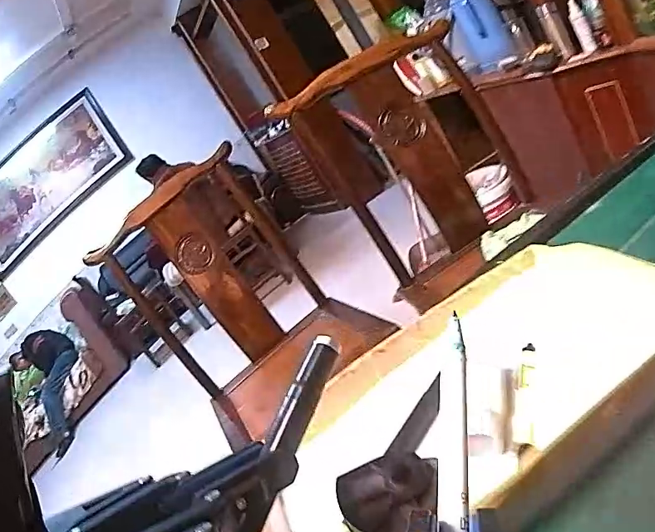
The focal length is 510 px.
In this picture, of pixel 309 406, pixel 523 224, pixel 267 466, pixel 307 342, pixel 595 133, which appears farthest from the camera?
pixel 595 133

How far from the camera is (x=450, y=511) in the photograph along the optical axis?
112 mm

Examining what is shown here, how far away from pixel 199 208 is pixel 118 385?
11.307 feet

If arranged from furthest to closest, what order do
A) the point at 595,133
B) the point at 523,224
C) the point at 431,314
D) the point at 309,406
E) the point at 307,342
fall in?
the point at 595,133 > the point at 307,342 > the point at 523,224 > the point at 431,314 > the point at 309,406

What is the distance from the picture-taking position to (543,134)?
1.508m

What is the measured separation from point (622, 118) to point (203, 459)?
2.153m

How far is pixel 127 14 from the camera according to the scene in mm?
4368

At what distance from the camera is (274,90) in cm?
376.9

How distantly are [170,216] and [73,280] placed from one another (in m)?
3.482

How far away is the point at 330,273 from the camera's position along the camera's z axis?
3093 mm

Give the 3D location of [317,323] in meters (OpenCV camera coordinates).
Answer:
(-0.026, 0.143, 1.276)

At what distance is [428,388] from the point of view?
34.5 centimetres

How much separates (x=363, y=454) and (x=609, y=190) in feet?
1.210

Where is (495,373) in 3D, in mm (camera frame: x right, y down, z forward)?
(104, 66, 298)

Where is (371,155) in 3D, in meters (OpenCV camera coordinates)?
(0.321, -0.890, 4.026)

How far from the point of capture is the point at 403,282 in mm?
1141

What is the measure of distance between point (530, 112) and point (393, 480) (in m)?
1.509

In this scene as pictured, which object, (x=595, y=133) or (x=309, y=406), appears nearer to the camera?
(x=309, y=406)

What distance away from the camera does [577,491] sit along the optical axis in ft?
0.716

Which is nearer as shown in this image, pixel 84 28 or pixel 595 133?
pixel 595 133

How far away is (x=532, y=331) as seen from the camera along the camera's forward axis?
1.109 feet

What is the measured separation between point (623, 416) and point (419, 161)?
939mm

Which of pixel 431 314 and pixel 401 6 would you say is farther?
pixel 401 6
